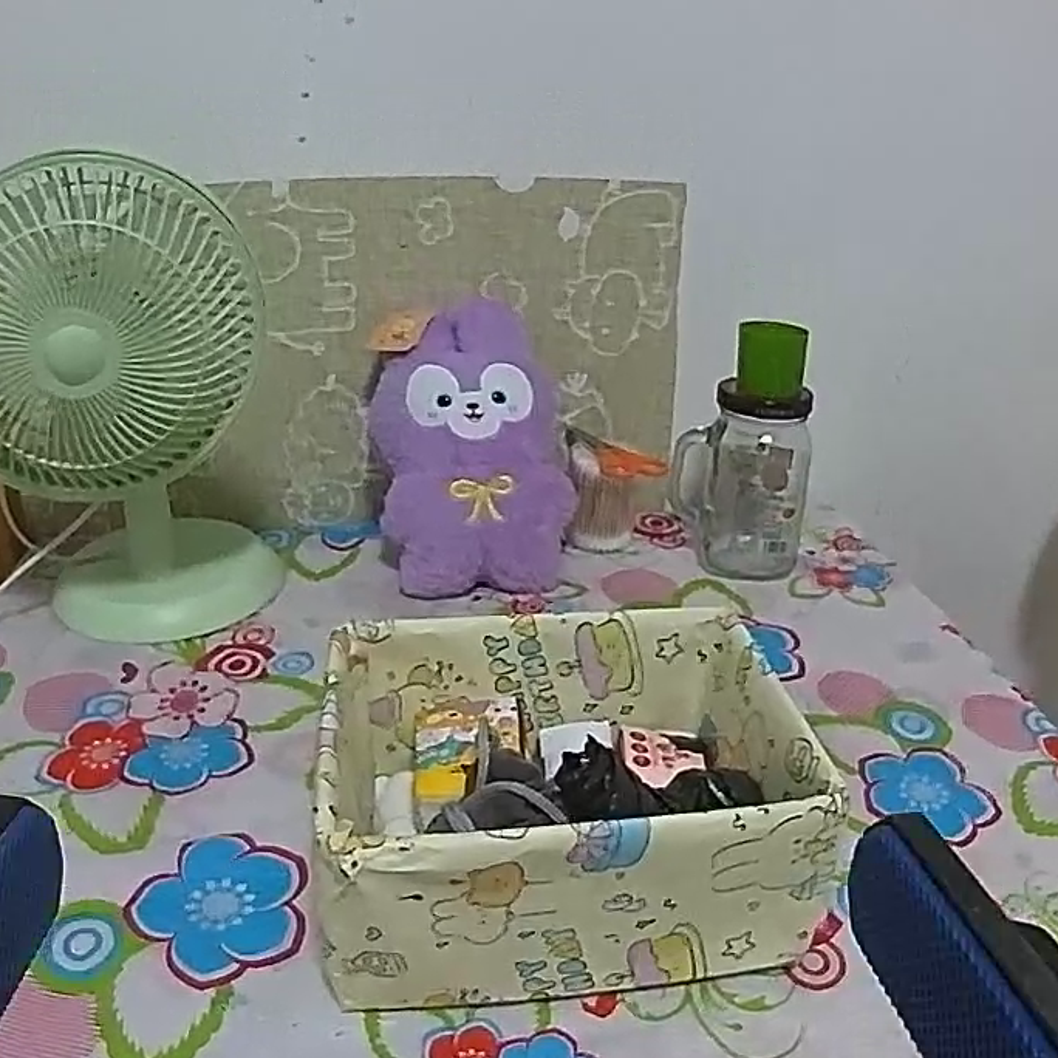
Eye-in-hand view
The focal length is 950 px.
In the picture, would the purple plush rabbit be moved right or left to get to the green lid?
Right
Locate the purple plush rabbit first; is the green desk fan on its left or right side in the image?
Left
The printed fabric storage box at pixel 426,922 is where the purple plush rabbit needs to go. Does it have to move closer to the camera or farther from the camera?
Closer
